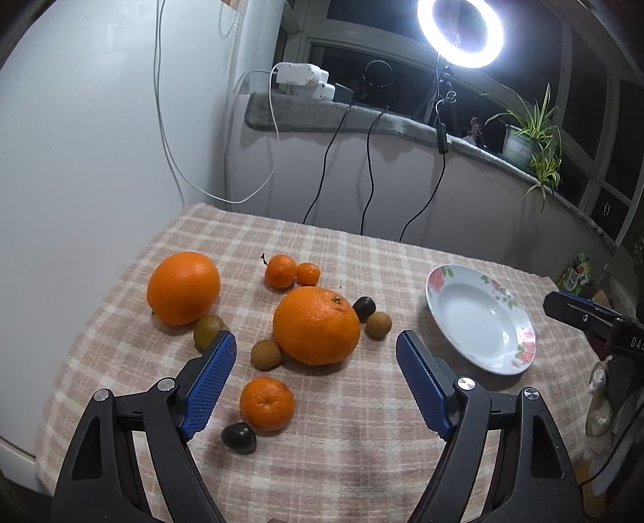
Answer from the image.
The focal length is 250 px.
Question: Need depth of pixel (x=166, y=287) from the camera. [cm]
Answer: 17.8 cm

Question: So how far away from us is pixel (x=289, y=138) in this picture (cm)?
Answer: 47.3 cm

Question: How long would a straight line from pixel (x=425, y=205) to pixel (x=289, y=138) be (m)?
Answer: 0.343 m

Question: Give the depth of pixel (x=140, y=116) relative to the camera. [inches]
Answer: 7.8 in

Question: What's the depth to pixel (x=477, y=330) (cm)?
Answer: 25.9 cm

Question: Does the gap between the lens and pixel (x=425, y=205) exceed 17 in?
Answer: yes

